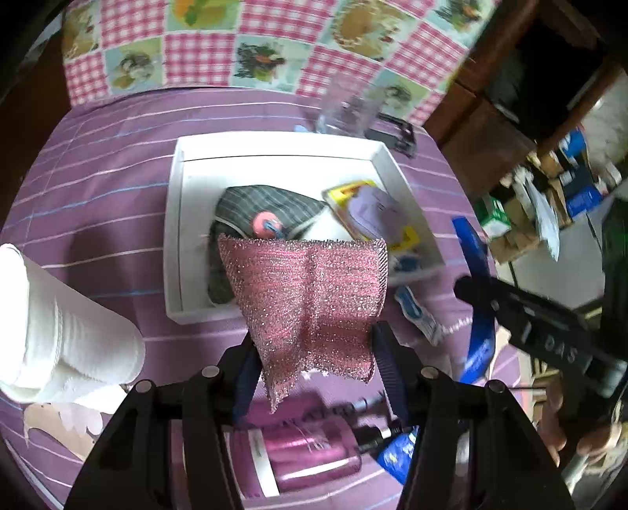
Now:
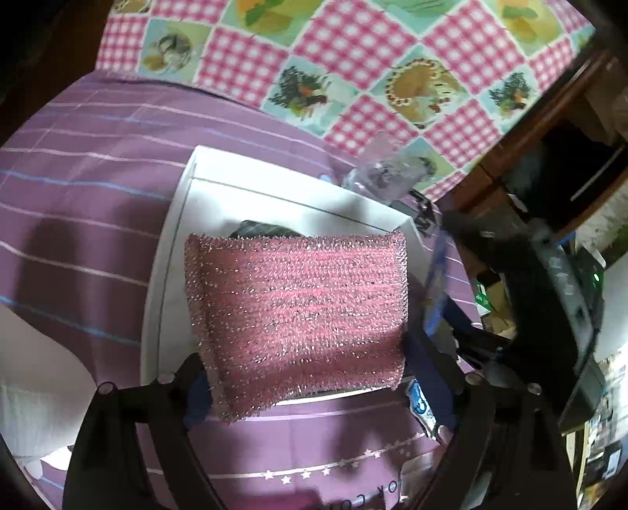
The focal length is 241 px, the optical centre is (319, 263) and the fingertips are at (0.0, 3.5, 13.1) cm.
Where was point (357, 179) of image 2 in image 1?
[327, 122]
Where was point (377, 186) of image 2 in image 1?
[347, 123]
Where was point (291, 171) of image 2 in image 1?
[267, 132]
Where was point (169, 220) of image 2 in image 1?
[170, 198]
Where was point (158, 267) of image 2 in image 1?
[169, 234]
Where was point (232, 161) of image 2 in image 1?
[211, 139]
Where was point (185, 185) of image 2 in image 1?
[177, 169]
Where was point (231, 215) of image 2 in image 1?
[221, 180]
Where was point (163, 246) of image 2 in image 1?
[170, 218]
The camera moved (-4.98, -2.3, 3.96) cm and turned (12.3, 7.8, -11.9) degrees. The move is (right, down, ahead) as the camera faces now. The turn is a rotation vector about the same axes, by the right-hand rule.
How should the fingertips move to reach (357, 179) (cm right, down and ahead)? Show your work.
Same point in image 1: (327, 122)
Lens distortion: large, but it has little effect on this depth
Without the rotation = (327, 122) rotated by (-12.3, -7.8, 11.9) degrees = (316, 185)
Shift in x = 316 - 357 = -41 px
Pixels from centre = 316 - 319 = -3 px
Depth = (focal length * move right - pixels from centre * move ahead) / shift = (241 * (-4.98) - (-3) * 3.96) / (-41) = (-1200.18 - (-11.88)) / (-41) = -1188.3 / (-41) = 29.0 cm
Right of the camera ≈ 4.8 cm
Down from the camera ≈ -10.7 cm
From the fingertips = (right, down, depth) - fingertips = (4.8, -10.7, 29.0) - (0.0, 3.5, 13.1) = (4.8, -14.2, 15.9) cm
Would closing now pinch that exact spot? no
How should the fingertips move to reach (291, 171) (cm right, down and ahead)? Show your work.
Same point in image 1: (267, 132)
Lens distortion: too large to triangulate
Estimated depth ≈ 22.1 cm
Right of the camera ≈ -2.7 cm
Down from the camera ≈ -8.9 cm
From the fingertips = (right, down, depth) - fingertips = (-2.7, -8.9, 22.1) - (0.0, 3.5, 13.1) = (-2.7, -12.4, 9.0) cm
Would closing now pinch that exact spot? no
